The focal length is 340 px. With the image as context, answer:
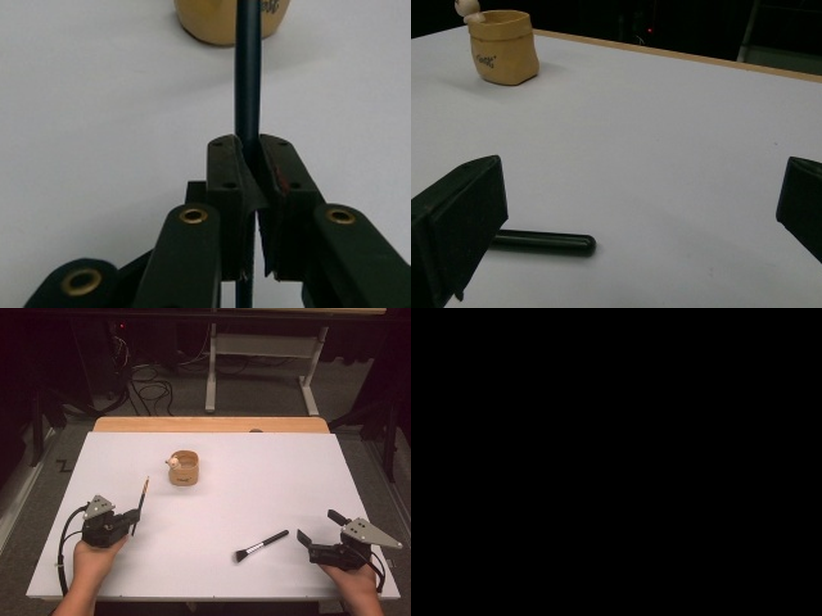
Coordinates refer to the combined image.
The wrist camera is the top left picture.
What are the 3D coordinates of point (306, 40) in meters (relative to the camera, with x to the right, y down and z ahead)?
(0.080, -0.089, 0.258)

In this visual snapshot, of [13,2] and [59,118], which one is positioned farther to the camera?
[13,2]

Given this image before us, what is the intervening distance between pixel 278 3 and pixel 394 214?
5.98 inches

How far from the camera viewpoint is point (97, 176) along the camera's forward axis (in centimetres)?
15.8

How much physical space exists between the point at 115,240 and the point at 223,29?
0.497ft

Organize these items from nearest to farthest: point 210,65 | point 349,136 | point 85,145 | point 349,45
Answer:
1. point 85,145
2. point 349,136
3. point 210,65
4. point 349,45

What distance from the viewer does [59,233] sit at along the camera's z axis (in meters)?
0.139

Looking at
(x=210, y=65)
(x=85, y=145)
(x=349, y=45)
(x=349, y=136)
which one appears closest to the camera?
(x=85, y=145)

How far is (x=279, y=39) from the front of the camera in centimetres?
25.3

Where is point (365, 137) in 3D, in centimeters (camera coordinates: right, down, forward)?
(9.8, -1.0, 20.0)

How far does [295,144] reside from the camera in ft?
0.619

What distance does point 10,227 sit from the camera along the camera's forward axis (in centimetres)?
13.8

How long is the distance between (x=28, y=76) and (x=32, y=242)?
0.339 feet

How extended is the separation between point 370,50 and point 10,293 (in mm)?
281

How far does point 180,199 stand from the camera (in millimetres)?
157

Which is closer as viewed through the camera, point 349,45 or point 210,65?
point 210,65

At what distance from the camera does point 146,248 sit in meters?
0.141

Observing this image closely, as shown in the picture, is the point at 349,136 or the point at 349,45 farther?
the point at 349,45

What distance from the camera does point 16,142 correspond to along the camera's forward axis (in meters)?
0.164

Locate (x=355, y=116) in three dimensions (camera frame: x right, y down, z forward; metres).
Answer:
(0.096, -0.024, 0.211)

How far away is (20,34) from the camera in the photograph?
0.702 feet

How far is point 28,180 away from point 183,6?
14.8cm
